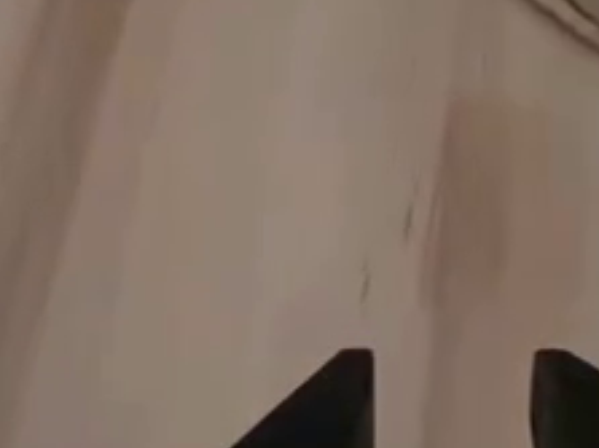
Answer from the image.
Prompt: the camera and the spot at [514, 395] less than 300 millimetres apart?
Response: yep

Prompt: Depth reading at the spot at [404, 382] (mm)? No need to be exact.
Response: 250

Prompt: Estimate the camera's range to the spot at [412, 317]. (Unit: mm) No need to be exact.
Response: 257

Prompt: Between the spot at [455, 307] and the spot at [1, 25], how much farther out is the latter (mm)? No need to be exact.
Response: 42

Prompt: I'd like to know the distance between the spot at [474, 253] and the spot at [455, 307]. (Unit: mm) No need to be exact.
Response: 18

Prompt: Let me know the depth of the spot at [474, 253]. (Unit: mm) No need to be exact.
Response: 263

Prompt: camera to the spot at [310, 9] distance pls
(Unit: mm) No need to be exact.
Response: 296

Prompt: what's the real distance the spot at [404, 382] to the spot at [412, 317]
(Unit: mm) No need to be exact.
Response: 19

